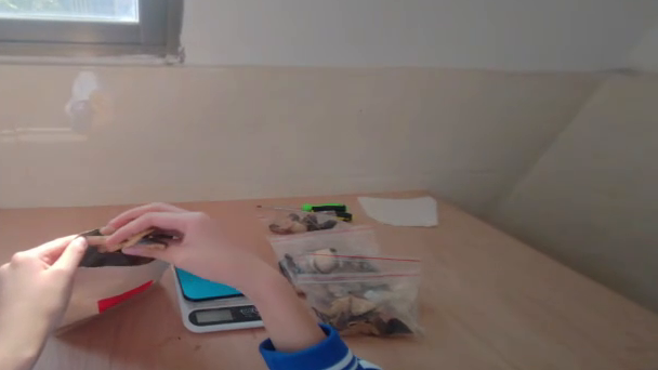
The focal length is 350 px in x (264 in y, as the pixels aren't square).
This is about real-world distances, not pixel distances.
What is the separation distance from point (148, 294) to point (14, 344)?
0.956 feet

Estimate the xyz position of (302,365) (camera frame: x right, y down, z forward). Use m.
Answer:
(-0.017, 0.167, 0.247)

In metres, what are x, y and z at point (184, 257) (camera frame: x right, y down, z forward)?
(-0.108, 0.077, 0.254)

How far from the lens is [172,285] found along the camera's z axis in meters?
0.462

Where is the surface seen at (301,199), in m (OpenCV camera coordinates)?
(-0.067, 0.048, 0.900)

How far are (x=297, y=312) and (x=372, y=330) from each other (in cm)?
27.2

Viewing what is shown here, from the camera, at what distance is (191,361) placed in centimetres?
37.2

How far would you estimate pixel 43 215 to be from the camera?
20.88 inches

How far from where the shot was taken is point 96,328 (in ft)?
1.189

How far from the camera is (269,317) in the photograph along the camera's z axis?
26.7cm

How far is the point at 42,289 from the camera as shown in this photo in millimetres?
187

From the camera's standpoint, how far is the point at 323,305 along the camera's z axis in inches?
19.36

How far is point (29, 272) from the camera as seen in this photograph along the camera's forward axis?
0.191 m

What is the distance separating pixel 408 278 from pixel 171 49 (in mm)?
595

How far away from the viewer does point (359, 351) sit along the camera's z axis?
0.472 m
